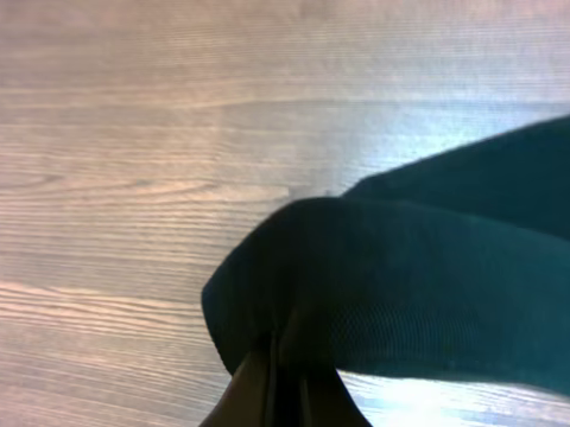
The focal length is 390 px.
(1) Tell me the distance between the camera and the spot at pixel 140,146.
[A] 869mm
[B] 1847mm
[C] 408mm
Solution: [C]
(2) Tell me the distance between the camera and the spot at pixel 107,368.
[A] 579mm
[B] 400mm
[C] 836mm
[D] 1208mm
Solution: [B]
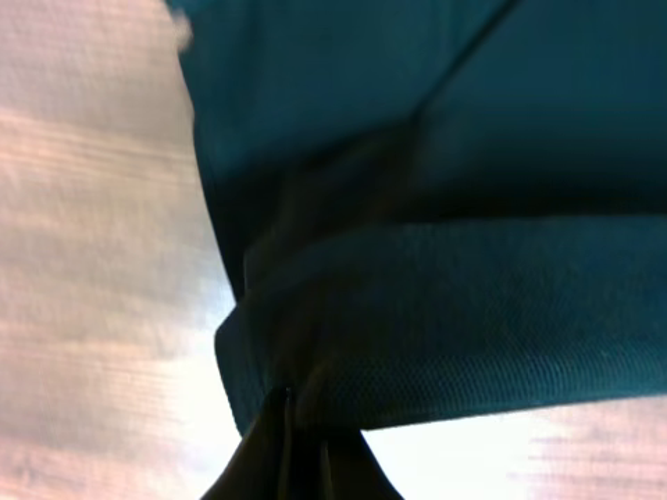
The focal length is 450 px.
(3) Tell me the distance between the camera and the spot at pixel 274,203.
[A] 294mm
[B] 164mm
[C] 92mm
Solution: [A]
(4) Tell me the distance between the camera and the spot at pixel 209,331.
[A] 609mm
[B] 336mm
Solution: [B]
